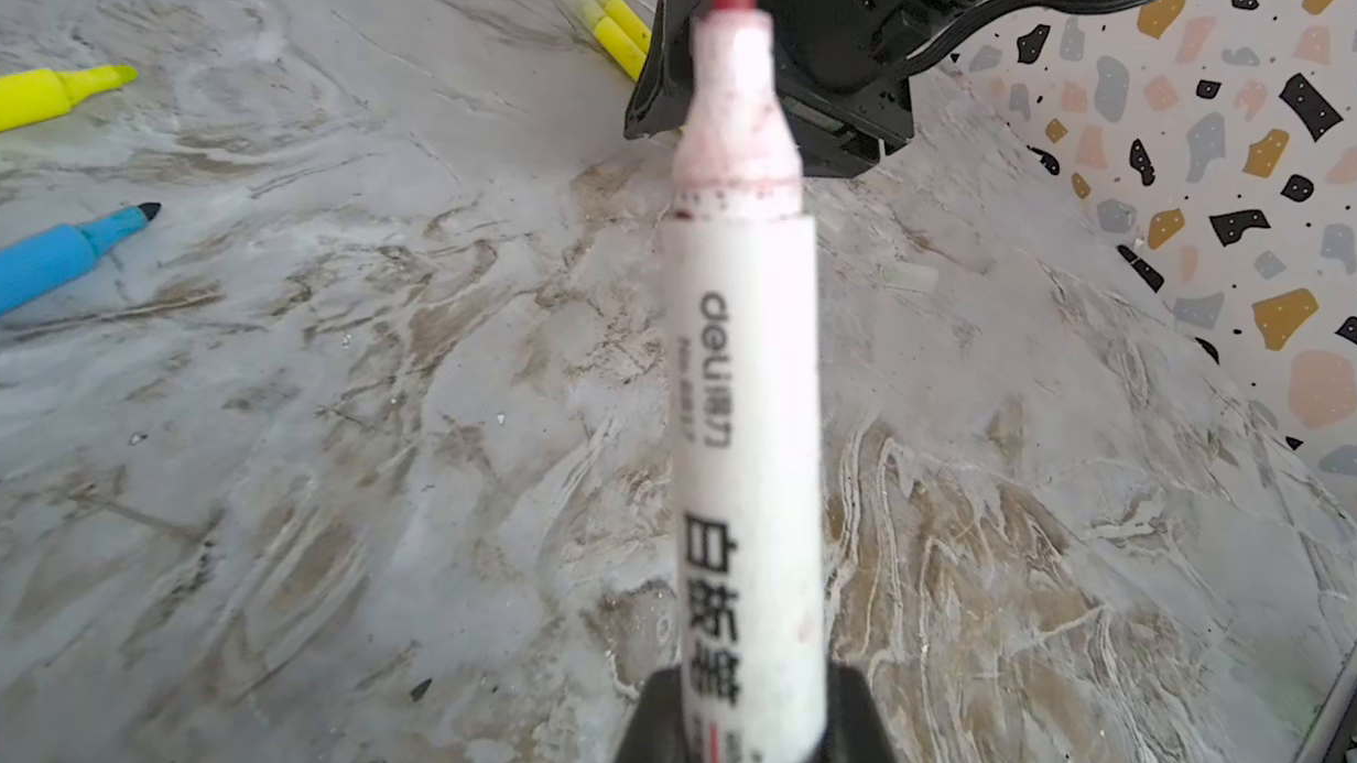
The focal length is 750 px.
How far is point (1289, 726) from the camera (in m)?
0.383
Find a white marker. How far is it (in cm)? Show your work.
Location: (739, 238)
Edges: (674, 446), (818, 443)
Apparent size = sqrt((818 - 674)**2 + (446 - 443)**2) = 144 px
Actual size ~ 1.3 cm
Depth = focal length * actual size / apparent size = 750 * 1.3 / 144 = 6.8 cm
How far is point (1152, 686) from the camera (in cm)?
35.4
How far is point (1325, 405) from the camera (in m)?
0.637
